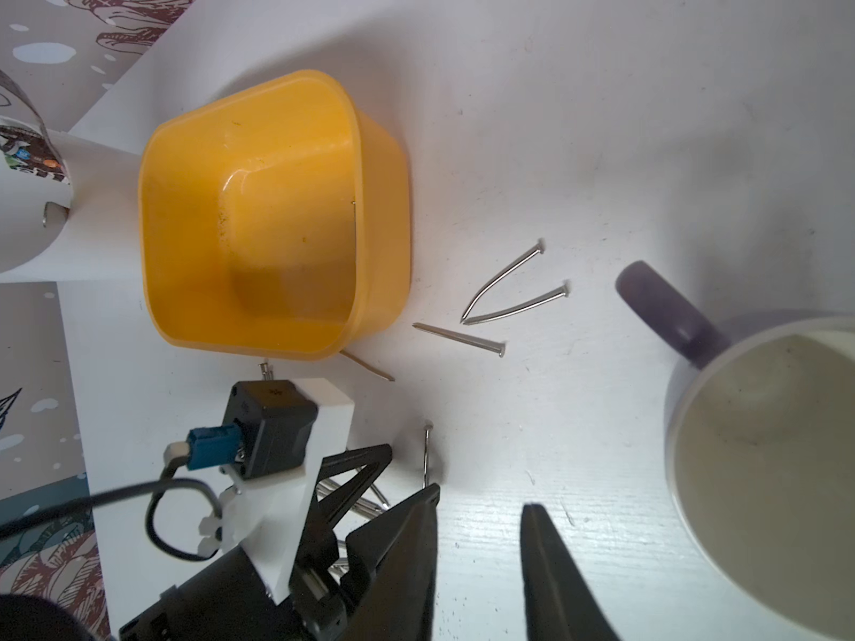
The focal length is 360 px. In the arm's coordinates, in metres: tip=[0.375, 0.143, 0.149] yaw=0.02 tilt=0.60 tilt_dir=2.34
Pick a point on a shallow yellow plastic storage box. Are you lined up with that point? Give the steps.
Shallow yellow plastic storage box: pixel (277, 198)
Spot straight below the gripper: (574, 396)
Error right in the picture ≈ -0.260 m
Error up in the picture ≈ 0.139 m
Picture right, in the arm's axes = (cos(yaw), sin(yaw)) = (cos(0.02), sin(0.02)) = (1.000, 0.020)
Picture up, in the arm's axes = (-sin(yaw), cos(yaw)) = (-0.020, 1.000)
Move = error right × picture right + error up × picture up = -0.260 × (1.000, 0.020) + 0.139 × (-0.020, 1.000) = (-0.263, 0.134) m
New position = tip + move = (0.375, 0.143) + (-0.263, 0.134) = (0.112, 0.277) m
Length of the move = √((-0.263)² + 0.134²) = 0.295 m
Lined up (within 0.02 m)? 0.295 ≥ 0.02, so no
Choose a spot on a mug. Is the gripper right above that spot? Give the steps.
Mug: pixel (825, 444)
Spot straight below the gripper: (574, 396)
Error right in the picture ≈ 0.112 m
Error up in the picture ≈ -0.003 m
Picture right, in the arm's axes = (cos(yaw), sin(yaw)) = (cos(0.02), sin(0.02)) = (1.000, 0.020)
Picture up, in the arm's axes = (-sin(yaw), cos(yaw)) = (-0.020, 1.000)
Move = error right × picture right + error up × picture up = 0.112 × (1.000, 0.020) + (-0.003) × (-0.020, 1.000) = (0.112, -0.001) m
New position = tip + move = (0.375, 0.143) + (0.112, -0.001) = (0.487, 0.142) m
Length of the move = √(0.112² + (-0.001)²) = 0.112 m
Lined up (within 0.02 m)? 0.112 ≥ 0.02, so no
